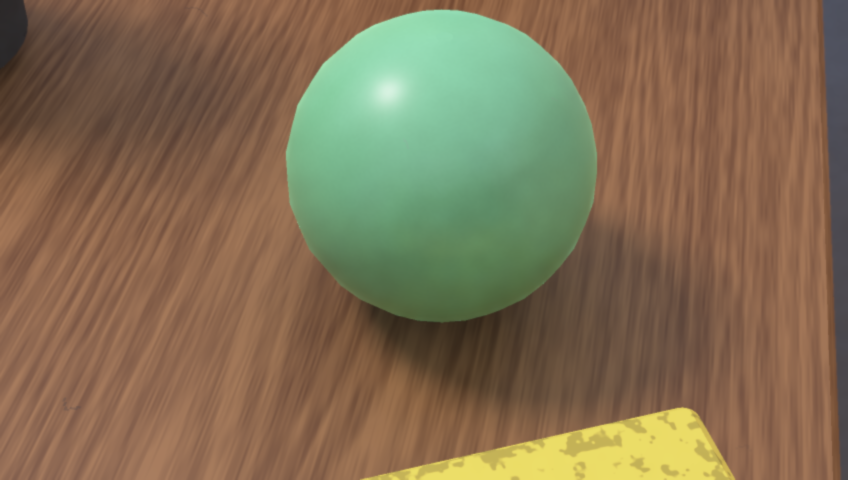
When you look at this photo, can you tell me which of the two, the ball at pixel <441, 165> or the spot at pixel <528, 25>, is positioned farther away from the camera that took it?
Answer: The spot at pixel <528, 25>
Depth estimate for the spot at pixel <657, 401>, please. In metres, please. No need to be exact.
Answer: 0.30 m
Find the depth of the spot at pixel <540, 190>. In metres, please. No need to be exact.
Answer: 0.28 m
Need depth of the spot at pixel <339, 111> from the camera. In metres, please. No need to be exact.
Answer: 0.28 m
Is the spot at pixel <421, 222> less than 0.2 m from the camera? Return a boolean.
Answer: False
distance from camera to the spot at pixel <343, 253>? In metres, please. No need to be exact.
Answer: 0.28 m
